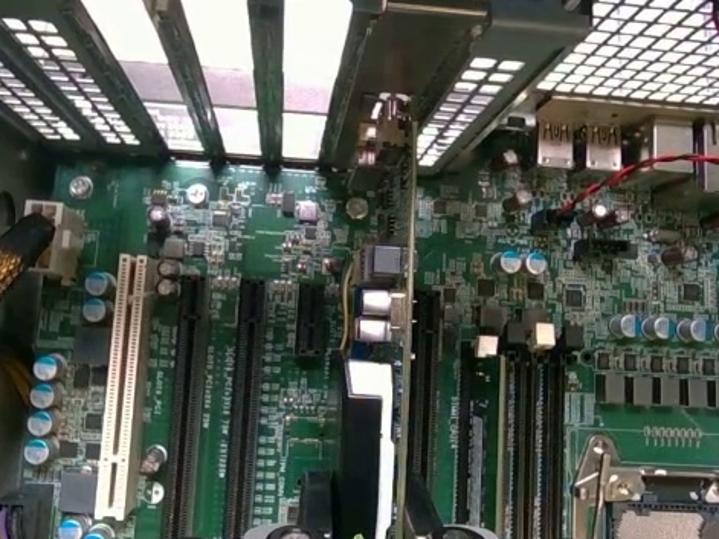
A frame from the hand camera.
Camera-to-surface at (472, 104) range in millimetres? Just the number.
159
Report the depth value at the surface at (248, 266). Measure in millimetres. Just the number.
215
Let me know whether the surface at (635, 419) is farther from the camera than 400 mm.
Nope.
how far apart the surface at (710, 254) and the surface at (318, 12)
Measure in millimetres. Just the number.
190
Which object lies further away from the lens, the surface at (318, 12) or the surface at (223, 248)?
surface at (223, 248)
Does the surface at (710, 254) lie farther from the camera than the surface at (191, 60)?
Yep.
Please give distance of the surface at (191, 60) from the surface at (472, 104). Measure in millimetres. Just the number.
72
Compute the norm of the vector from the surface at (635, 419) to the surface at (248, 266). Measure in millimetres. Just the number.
152
